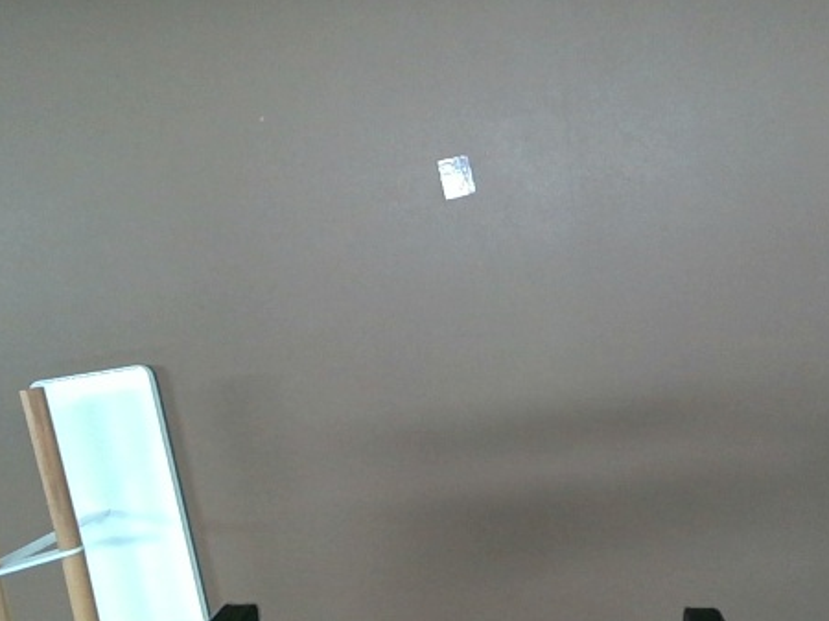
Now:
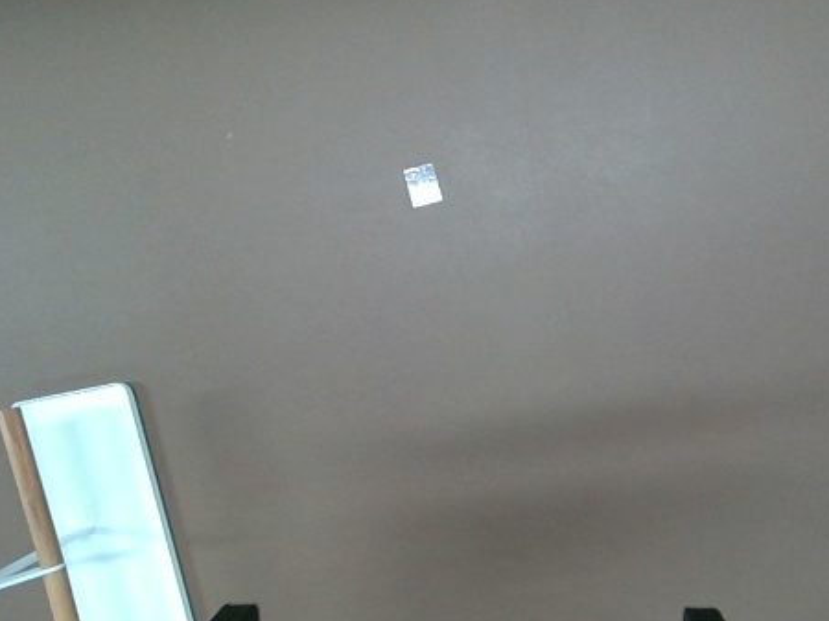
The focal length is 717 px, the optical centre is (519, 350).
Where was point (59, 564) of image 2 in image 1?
[78, 547]
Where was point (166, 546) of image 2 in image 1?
[182, 532]
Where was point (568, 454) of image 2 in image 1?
[592, 454]
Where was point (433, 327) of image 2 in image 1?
[461, 320]
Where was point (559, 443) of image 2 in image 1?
[583, 442]
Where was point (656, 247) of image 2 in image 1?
[690, 249]
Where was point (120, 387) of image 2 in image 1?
[142, 370]
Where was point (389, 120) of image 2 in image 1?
[425, 110]
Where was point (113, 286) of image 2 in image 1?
[138, 267]
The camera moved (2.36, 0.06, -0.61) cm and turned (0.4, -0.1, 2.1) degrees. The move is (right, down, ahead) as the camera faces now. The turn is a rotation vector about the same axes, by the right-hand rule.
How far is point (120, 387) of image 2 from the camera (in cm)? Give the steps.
Same point in image 1: (142, 370)
Lens distortion: small
Corrected for the turn = (142, 370) rotated by (-0.4, 0.1, -2.1) degrees = (145, 389)
Shift in x = 145 - 120 = 25 px
Pixels from centre = 145 - 519 = -374 px
Depth = (focal length · move right - pixels from centre · move ahead) / shift = (717 · 2.36 - (-374) · (-0.61)) / 25 = (1692.12 - 228.14) / 25 = 1463.98 / 25 = 58.6 cm
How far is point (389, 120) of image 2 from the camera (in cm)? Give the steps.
Same point in image 1: (425, 110)
Lens distortion: small
Corrected for the turn = (425, 110) rotated by (-0.4, 0.1, -2.1) degrees = (418, 119)
Shift in x = 418 - 389 = 29 px
Pixels from centre = 418 - 519 = -101 px
Depth = (focal length · move right - pixels from centre · move ahead) / shift = (717 · 2.36 - (-101) · (-0.61)) / 29 = (1692.12 - 61.61) / 29 = 1630.51 / 29 = 56.2 cm
